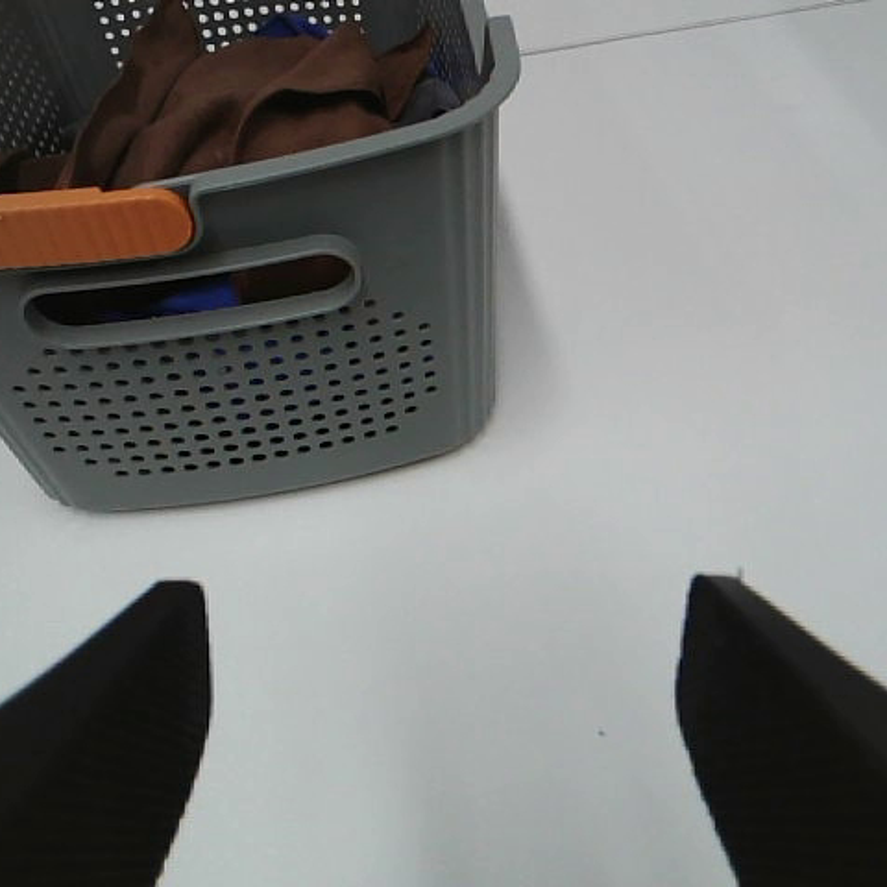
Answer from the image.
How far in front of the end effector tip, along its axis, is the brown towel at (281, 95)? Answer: 33.8 cm
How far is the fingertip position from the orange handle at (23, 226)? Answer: 23.2 cm
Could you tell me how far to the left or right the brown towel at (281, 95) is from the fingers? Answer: left: 6.8 cm
